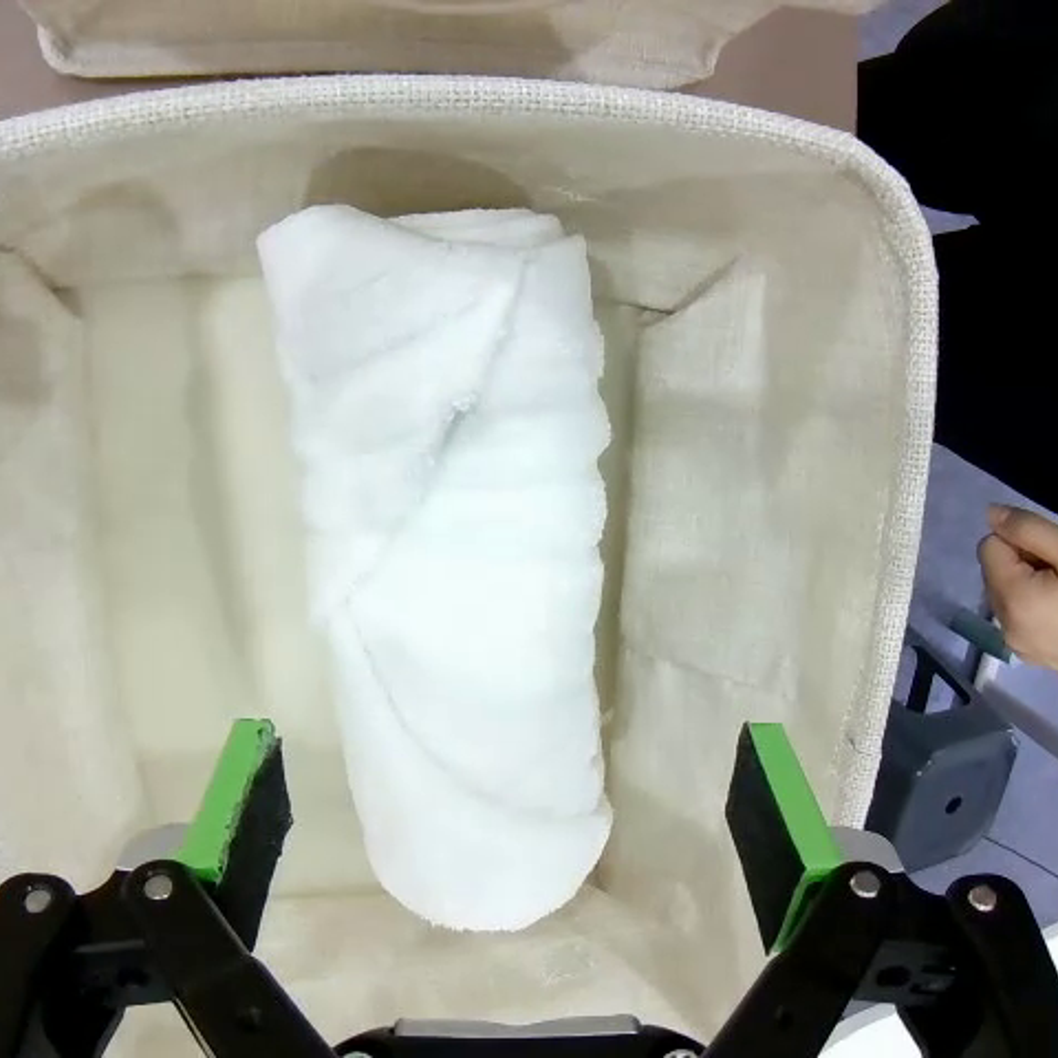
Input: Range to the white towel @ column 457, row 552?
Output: roughly 18.8 cm
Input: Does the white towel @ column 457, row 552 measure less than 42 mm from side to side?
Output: nope
